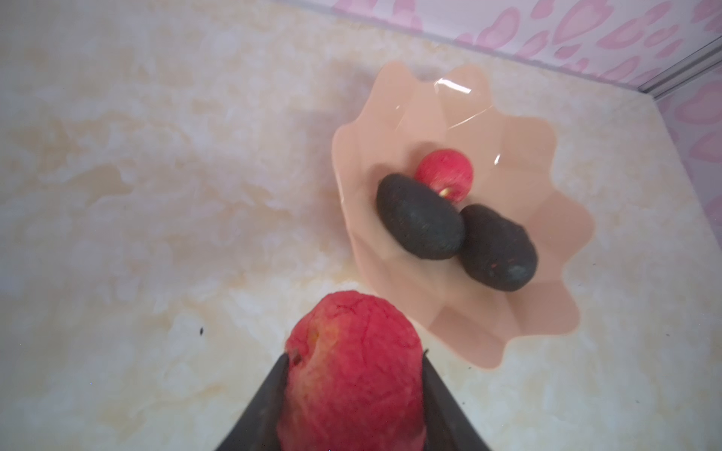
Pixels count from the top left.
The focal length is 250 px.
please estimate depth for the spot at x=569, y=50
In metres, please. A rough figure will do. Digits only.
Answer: 0.43
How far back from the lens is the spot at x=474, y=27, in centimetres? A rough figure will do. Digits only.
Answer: 38
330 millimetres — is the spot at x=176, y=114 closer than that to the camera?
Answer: Yep.
